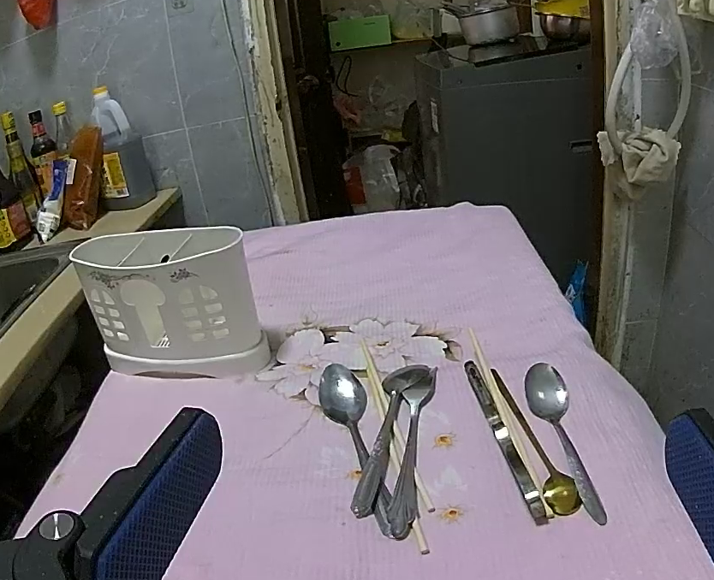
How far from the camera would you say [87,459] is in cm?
40.6

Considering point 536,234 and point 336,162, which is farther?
point 336,162

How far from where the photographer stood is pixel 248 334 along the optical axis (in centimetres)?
48.6

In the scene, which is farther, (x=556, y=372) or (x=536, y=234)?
(x=536, y=234)

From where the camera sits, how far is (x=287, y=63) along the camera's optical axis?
102.7 cm

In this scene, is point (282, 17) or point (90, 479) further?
point (282, 17)

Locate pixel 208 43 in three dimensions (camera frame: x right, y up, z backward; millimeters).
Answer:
(-305, 471, -921)

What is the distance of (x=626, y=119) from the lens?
897 millimetres

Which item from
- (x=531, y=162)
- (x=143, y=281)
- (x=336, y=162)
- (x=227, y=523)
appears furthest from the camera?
(x=336, y=162)

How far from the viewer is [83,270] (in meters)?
0.46

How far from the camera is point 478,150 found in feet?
4.41

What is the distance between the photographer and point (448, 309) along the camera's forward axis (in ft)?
1.74

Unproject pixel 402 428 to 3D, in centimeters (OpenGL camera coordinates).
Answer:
(3.3, -10.5, -39.0)

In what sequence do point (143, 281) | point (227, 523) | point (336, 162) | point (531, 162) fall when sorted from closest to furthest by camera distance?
1. point (227, 523)
2. point (143, 281)
3. point (531, 162)
4. point (336, 162)

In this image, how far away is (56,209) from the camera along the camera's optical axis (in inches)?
36.90

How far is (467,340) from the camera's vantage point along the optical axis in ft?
1.58

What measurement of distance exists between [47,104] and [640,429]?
1.23 meters

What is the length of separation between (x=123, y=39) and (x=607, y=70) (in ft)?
3.28

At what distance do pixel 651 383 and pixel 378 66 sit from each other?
164.6 cm

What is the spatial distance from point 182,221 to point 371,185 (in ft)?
3.19

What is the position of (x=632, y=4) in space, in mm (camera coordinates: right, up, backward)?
(520, 561, -815)

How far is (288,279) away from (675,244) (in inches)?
34.05

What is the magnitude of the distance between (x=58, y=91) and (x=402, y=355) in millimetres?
992
